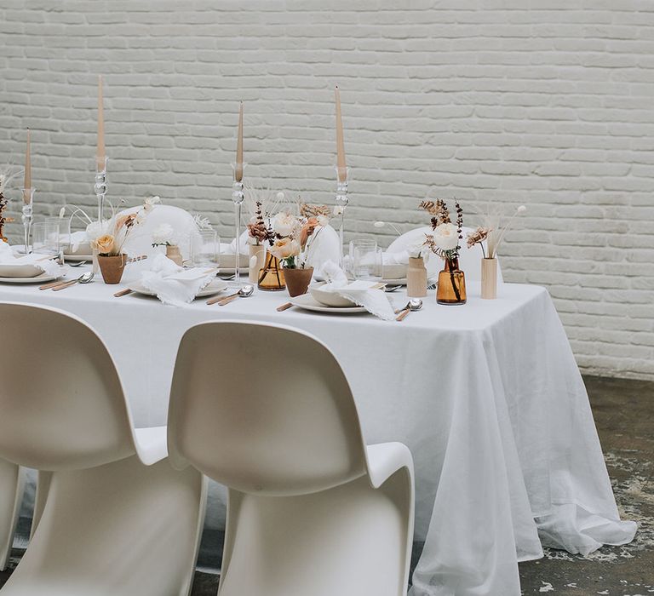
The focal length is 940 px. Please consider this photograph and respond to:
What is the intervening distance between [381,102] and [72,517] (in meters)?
3.25

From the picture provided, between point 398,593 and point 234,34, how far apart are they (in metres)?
3.86

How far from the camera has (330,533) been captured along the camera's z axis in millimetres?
2188

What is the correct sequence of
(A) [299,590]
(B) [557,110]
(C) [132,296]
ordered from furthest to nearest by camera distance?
(B) [557,110], (C) [132,296], (A) [299,590]

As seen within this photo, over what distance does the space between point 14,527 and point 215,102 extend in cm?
327

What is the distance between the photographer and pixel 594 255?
4.83 m

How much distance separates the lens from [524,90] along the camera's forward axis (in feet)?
15.8

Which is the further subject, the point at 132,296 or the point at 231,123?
the point at 231,123

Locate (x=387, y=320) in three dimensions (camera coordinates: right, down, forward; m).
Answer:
(0.15, 0.06, 2.30)

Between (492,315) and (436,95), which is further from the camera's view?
(436,95)

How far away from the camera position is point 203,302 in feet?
8.35

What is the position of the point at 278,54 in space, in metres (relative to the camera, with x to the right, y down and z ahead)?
(-0.27, -1.36, 5.20)

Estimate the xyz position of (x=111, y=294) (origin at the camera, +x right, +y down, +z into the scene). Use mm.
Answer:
(-604, -11, 2627)

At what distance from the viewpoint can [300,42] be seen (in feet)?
16.9

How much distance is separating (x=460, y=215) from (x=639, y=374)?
2616 millimetres

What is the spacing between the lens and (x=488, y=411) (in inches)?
85.9

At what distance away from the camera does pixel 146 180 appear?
554 cm

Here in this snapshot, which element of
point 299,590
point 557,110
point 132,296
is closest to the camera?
point 299,590

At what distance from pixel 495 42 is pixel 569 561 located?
118 inches

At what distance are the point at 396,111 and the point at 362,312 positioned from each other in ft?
9.36

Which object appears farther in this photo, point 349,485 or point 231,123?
point 231,123

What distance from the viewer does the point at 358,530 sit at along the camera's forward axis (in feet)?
7.14

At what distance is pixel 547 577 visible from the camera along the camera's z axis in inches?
100
